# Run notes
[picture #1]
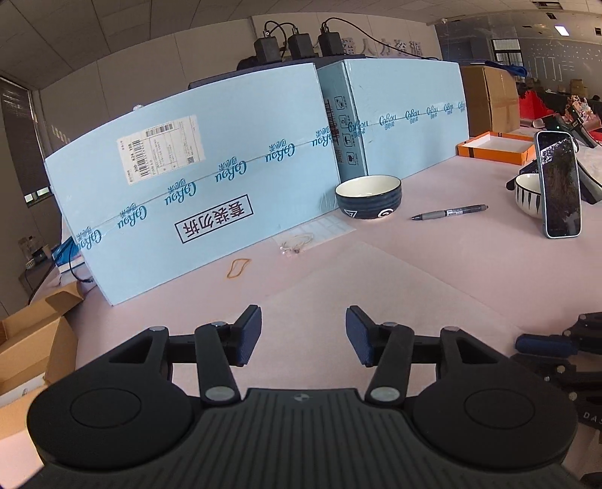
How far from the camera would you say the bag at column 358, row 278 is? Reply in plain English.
It's 332 millimeters away.
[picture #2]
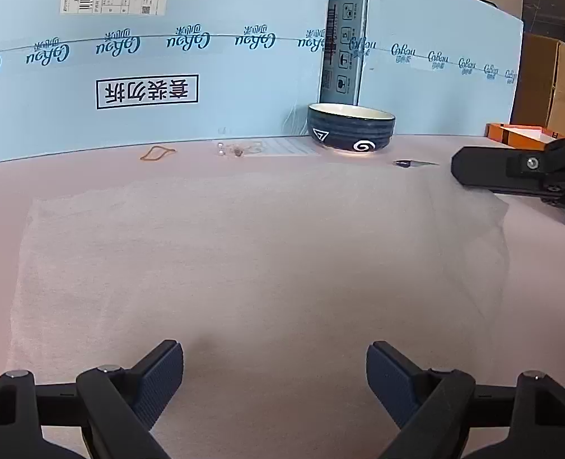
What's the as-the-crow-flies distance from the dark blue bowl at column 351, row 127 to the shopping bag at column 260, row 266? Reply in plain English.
It's about 289 millimeters.
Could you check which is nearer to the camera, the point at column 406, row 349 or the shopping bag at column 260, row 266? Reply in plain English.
The point at column 406, row 349.
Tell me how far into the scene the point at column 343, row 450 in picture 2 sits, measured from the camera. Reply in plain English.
It's about 136 millimeters away.
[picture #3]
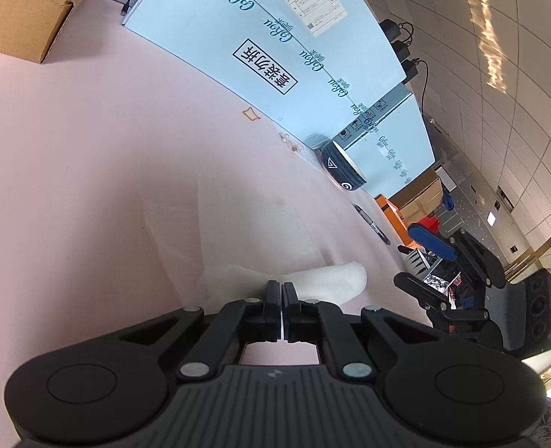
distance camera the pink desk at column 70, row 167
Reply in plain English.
The pink desk at column 70, row 167 sits about 109 millimeters away.
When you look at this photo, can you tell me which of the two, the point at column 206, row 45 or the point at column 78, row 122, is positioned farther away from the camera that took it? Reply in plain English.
Looks like the point at column 206, row 45.
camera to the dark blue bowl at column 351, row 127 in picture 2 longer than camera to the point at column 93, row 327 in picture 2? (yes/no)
yes
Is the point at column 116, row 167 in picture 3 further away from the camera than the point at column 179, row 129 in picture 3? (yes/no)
no
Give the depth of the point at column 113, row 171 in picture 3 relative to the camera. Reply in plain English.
The point at column 113, row 171 in picture 3 sits about 133 millimeters away.
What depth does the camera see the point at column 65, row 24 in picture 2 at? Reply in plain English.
403 millimeters, roughly.
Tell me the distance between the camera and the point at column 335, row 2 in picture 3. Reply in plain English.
It's 331 millimeters away.
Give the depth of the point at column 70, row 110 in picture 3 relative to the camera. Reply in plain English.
I'd estimate 125 millimeters.
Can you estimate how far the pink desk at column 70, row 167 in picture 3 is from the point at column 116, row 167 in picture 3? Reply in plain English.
Around 29 millimeters.
